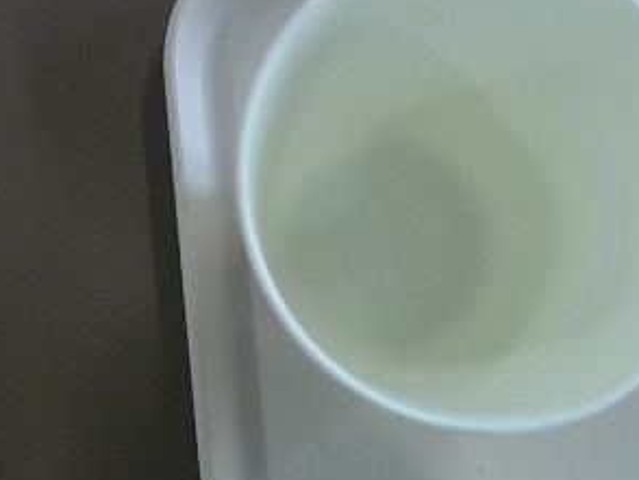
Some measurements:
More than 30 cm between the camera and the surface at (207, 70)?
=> No
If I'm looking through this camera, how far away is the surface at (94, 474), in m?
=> Roughly 0.223 m from the viewpoint.
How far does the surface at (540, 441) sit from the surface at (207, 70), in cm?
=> Close to 11.6 cm.
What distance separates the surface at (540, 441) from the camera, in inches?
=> I'd say 9.3 in.
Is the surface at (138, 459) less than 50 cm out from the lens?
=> Yes
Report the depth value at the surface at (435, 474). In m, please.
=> Looks like 0.231 m.
